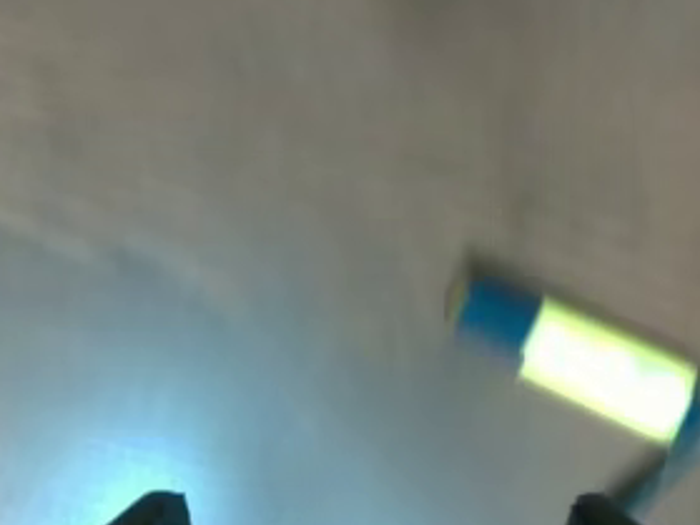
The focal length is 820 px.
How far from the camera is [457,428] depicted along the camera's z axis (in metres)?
0.349

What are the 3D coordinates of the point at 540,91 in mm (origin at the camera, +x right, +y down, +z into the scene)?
(81, -72, 343)

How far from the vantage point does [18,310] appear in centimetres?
33.6

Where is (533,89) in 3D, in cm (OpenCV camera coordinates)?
(7.8, -7.3, 34.3)

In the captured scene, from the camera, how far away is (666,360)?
0.339 metres

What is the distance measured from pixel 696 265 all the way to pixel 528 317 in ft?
0.272

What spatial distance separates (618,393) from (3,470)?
0.844 feet

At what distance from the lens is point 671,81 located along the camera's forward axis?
346 millimetres

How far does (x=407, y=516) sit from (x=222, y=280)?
0.419 ft

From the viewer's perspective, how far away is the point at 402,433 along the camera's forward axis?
348 mm

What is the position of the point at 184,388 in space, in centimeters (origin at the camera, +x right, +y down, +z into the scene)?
(-6.9, 5.2, 34.1)

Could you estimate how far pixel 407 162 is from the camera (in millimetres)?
341

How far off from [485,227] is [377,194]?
0.048 m

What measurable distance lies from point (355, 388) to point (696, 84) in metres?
0.197

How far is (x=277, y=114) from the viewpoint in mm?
337

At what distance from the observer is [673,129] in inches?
13.67

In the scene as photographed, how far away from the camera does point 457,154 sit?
342 millimetres

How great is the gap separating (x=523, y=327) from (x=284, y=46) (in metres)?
0.152
